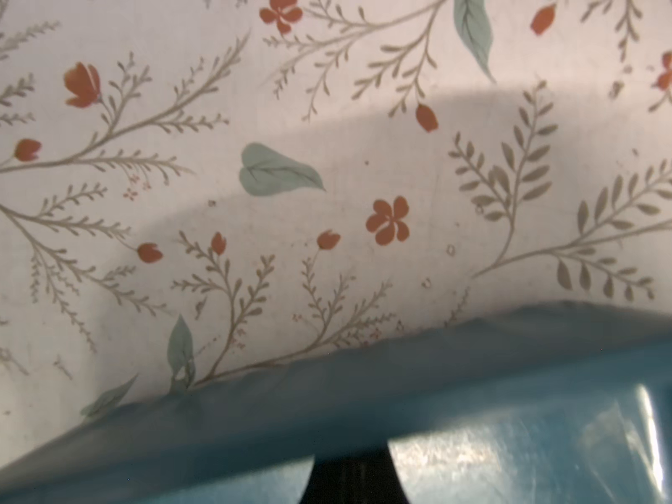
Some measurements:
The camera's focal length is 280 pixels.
The 3D distance between the point at [196, 252] and the point at [611, 218] comes to 15 cm.
The estimated depth of the point at [210, 91] from the camera is 11 cm.
Taking depth into account, the point at [469, 211] and the point at [36, 137] are 17 cm apart.
Measured in 3D, the distance from the point at [210, 91] to the point at [316, 476] is 12 cm.
